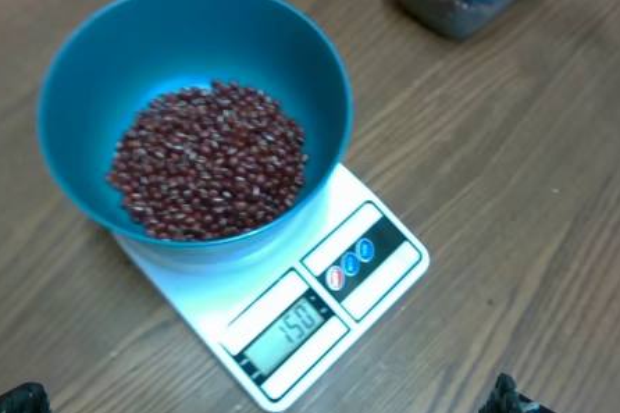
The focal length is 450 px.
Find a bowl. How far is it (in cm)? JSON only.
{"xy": [106, 82], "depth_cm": 28.0}
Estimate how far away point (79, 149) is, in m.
0.26
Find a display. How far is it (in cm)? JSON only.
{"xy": [298, 326], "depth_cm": 29.0}
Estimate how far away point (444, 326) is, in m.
0.31
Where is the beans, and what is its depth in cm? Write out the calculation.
Location: (210, 157)
Opposite edges: (110, 184), (304, 140)
Size in pixels = sqrt((304 - 110)^2 + (184 - 140)^2) = 199 px
Physical size ≈ 12.7 cm
Depth = focal length * physical size / size in pixels = 450 * 12.7 / 199 = 28.7 cm
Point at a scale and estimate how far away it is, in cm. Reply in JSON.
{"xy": [385, 256], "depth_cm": 30.7}
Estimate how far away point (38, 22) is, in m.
0.39
